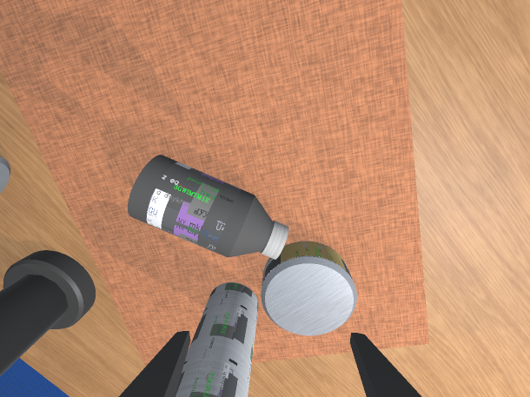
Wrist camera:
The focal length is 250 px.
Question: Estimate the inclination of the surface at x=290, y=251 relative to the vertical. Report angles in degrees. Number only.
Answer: 0

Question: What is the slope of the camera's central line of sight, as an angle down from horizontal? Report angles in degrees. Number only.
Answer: 71

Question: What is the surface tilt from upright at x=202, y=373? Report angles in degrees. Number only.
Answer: 0

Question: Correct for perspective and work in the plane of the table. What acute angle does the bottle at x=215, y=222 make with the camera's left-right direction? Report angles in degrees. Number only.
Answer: 24

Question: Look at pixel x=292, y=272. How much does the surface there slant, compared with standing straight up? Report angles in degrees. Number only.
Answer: 90

